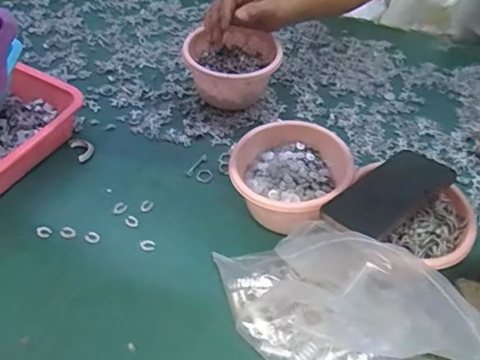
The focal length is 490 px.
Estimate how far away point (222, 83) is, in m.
0.743
